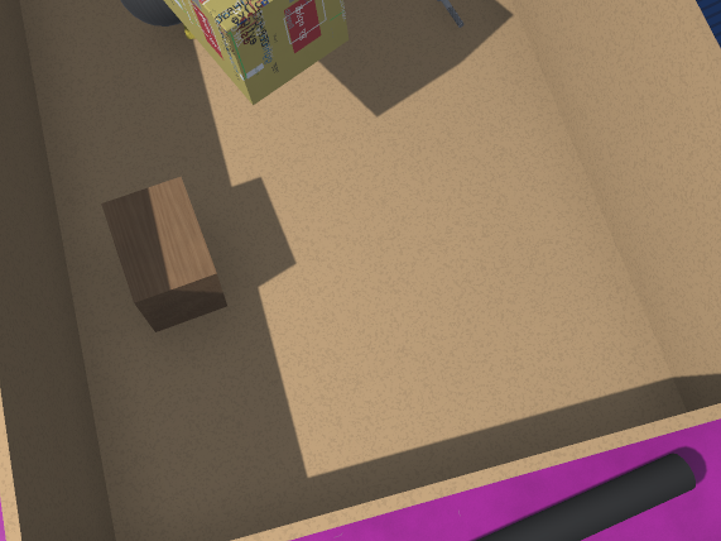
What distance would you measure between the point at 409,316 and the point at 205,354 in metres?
0.145

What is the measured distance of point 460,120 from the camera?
1.904ft

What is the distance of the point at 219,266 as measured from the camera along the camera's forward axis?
526 mm

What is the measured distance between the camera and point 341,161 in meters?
0.561

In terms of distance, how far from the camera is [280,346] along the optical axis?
510 millimetres

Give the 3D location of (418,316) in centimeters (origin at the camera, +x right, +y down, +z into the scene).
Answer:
(4.0, 3.3, 52.5)

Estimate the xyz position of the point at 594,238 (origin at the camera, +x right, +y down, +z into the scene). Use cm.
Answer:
(16.9, -2.3, 55.5)

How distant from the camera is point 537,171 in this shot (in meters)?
0.570

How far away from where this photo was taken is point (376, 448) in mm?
492

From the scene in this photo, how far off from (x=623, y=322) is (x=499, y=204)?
0.396ft

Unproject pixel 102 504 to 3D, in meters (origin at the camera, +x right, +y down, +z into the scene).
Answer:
(-0.161, 0.146, 0.449)

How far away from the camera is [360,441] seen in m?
0.492

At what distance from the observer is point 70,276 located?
51.5 cm

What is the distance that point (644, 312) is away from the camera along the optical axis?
53.8cm
